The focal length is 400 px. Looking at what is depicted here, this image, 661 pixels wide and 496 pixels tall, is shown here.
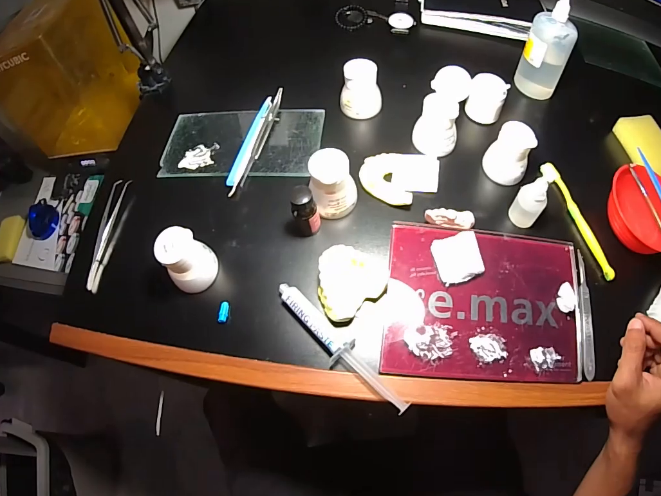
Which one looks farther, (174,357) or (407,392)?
(174,357)

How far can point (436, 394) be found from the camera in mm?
316

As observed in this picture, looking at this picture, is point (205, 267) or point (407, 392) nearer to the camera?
point (407, 392)

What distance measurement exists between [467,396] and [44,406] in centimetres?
129.2

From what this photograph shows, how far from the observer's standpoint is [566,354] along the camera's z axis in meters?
0.320

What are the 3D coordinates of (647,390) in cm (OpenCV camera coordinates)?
(27.0, 11.8, 24.0)

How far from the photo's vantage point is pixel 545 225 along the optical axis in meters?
0.393

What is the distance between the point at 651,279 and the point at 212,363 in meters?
0.489

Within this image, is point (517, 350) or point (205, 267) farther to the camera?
point (205, 267)

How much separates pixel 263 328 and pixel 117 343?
158mm

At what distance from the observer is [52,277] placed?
627mm

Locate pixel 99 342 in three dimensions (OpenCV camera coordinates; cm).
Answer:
(-24.1, 9.4, 35.1)

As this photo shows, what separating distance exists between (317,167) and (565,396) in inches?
12.47

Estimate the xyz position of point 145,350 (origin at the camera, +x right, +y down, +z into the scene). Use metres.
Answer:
(-0.185, 0.099, 0.353)

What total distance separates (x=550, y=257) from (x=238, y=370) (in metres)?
0.326

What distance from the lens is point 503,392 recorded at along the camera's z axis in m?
0.310

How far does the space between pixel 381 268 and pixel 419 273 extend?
37 mm

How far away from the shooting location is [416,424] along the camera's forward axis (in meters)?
0.533

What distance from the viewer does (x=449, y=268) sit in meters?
0.359

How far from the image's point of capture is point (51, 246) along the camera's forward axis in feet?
2.105

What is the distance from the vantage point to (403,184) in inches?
16.13
